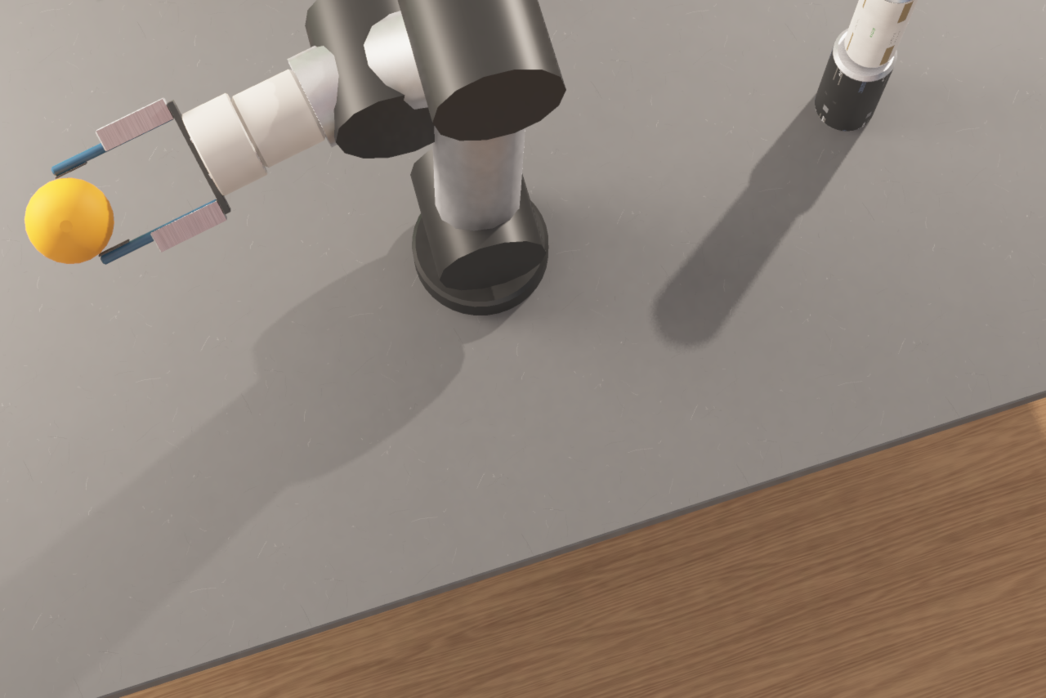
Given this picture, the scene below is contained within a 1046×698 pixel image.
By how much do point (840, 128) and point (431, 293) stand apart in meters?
0.48

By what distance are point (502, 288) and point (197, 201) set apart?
13.90 inches

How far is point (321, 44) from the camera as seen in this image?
1.36m

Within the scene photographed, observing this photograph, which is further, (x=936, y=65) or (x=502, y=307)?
(x=936, y=65)

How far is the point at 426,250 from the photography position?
1.65m

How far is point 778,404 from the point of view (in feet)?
5.35

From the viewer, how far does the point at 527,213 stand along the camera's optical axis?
1.55 metres

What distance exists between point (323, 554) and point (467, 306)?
11.56 inches

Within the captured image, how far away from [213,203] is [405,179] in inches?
14.83

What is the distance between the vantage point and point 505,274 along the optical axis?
62.85 inches

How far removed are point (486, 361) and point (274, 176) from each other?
31.6 cm

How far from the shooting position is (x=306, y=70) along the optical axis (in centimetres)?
134.0

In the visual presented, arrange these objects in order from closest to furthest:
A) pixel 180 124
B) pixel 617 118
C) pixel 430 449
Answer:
pixel 180 124 < pixel 430 449 < pixel 617 118

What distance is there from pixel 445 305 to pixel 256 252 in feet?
0.70

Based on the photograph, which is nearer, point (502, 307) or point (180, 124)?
point (180, 124)

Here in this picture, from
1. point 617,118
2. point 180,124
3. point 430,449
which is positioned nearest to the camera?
point 180,124

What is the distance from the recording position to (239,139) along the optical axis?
1334 millimetres

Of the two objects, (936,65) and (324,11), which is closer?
(324,11)

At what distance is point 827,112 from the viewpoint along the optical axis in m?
1.71

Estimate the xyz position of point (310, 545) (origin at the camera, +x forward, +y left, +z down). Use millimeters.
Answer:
(1587, 214, 198)

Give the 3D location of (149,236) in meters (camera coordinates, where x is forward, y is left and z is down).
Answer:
(1.369, 0.324, -0.098)

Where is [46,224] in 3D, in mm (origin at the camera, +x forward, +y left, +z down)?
(1322, 400, -105)

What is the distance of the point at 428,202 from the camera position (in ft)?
5.11
